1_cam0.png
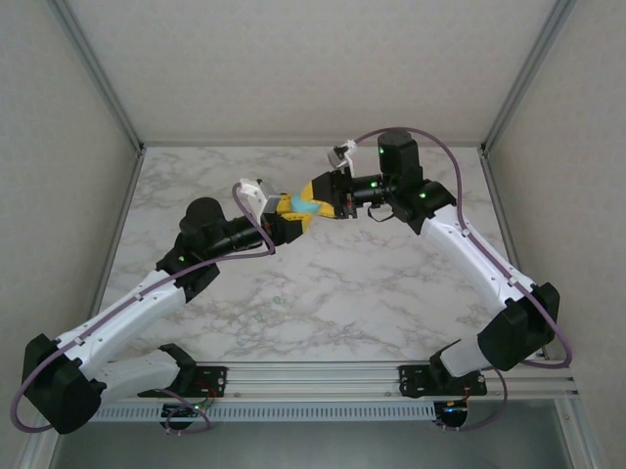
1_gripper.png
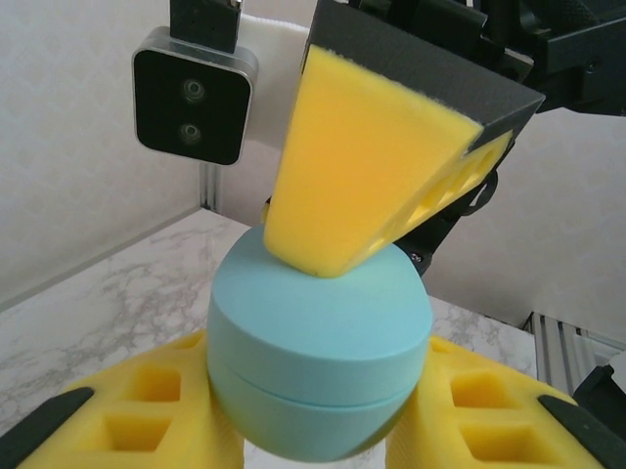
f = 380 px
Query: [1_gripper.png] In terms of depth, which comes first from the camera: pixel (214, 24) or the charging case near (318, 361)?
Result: the charging case near (318, 361)
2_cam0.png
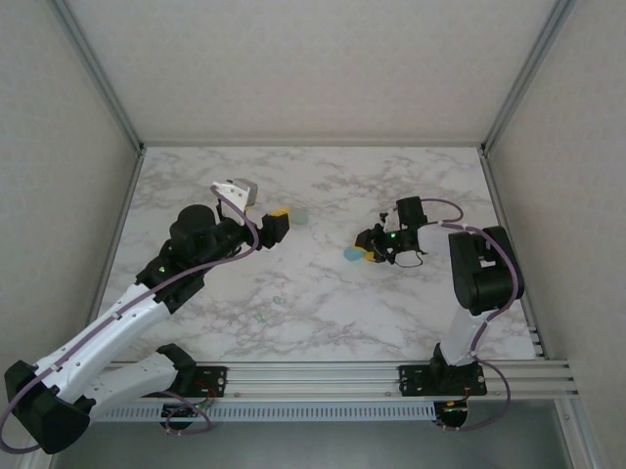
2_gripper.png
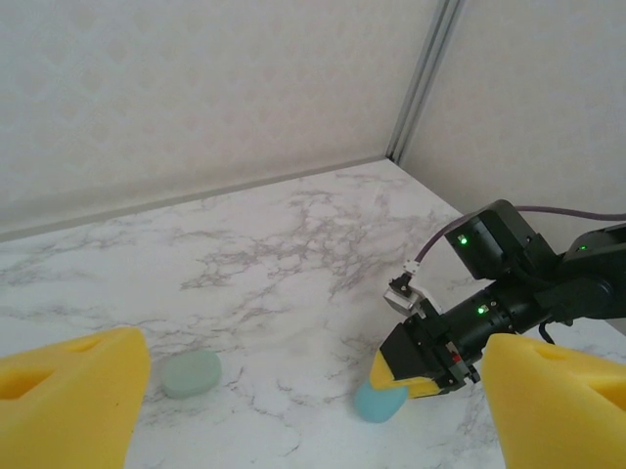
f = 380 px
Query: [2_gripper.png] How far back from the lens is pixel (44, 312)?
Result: 42.7 centimeters
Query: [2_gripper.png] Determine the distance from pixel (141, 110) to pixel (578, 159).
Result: 70.0 centimeters
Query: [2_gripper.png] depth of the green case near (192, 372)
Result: 38.3 centimeters
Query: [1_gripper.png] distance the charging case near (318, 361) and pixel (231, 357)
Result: 1.4 centimeters
